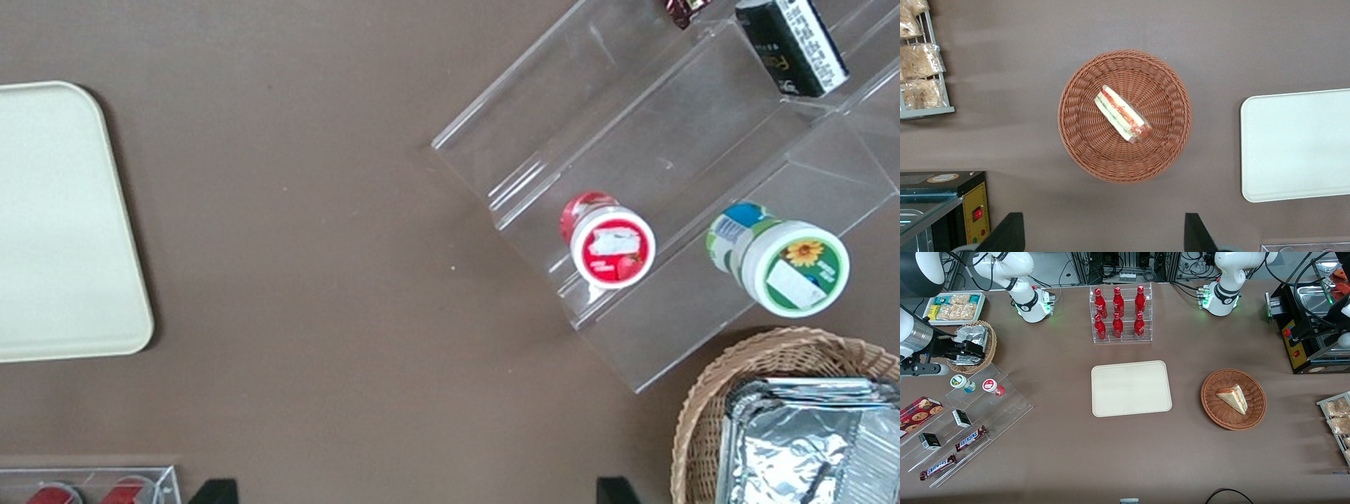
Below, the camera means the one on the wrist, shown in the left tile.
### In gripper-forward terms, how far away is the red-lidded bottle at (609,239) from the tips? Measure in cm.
25.6

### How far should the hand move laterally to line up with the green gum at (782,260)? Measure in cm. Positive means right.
+19.2

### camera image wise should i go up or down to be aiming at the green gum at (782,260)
up

